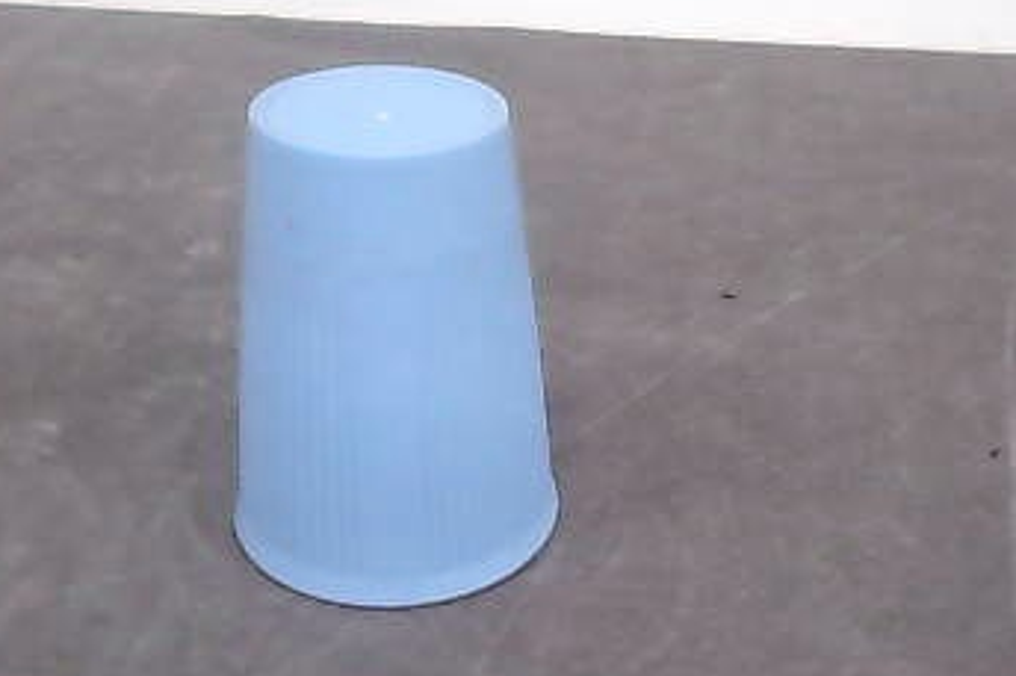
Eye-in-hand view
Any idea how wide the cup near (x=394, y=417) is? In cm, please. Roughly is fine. 7 centimeters.
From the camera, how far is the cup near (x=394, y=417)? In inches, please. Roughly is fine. 12 inches.
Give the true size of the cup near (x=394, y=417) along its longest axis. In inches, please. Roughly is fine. 5 inches.
